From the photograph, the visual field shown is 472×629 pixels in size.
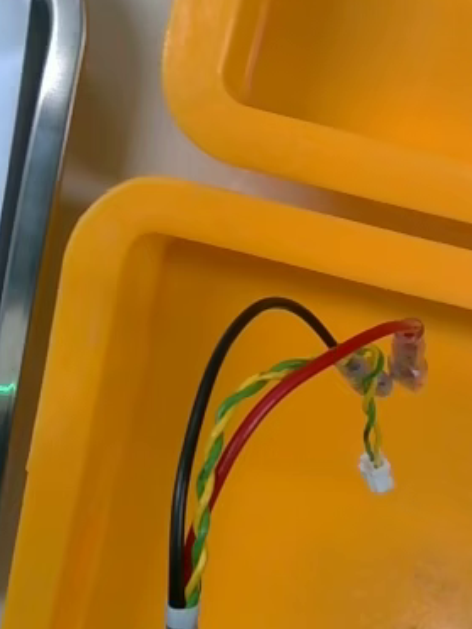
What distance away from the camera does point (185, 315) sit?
0.25 meters

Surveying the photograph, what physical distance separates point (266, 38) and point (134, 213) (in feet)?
0.30

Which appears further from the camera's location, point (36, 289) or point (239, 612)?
point (239, 612)

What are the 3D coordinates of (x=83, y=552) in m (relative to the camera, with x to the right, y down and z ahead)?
(-0.061, 0.096, 0.262)

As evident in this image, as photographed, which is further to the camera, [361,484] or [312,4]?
[361,484]

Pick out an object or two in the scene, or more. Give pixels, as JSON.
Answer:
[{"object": "cable", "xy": [276, 394]}]

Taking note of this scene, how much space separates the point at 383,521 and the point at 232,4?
0.630 ft

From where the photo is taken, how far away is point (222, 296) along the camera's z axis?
9.77 inches

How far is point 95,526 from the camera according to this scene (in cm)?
26.3

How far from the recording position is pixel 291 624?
271 mm

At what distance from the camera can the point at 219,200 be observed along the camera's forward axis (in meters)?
0.18

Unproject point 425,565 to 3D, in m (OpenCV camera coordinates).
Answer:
(0.074, 0.099, 0.265)

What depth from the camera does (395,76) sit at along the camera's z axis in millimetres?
232

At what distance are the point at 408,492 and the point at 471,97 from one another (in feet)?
0.47

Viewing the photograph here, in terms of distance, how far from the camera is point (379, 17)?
0.23 m

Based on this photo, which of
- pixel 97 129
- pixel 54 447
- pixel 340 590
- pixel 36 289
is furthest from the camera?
pixel 340 590

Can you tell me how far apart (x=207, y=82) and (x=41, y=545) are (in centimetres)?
14.2

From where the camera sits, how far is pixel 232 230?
0.18 metres
